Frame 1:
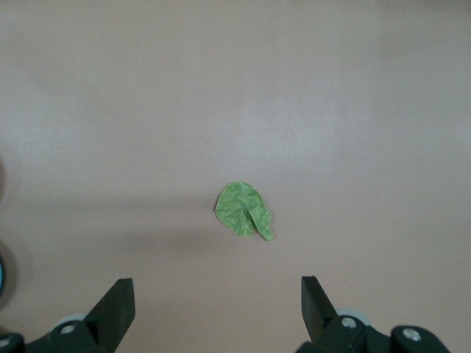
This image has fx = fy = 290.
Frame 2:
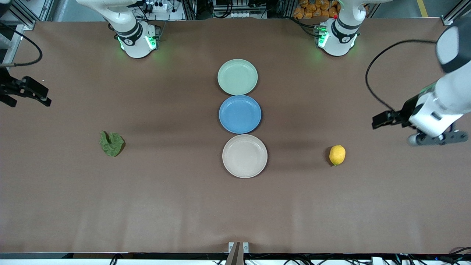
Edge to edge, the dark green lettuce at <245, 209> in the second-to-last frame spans 9 cm.
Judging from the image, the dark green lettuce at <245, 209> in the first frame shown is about 15 cm long.
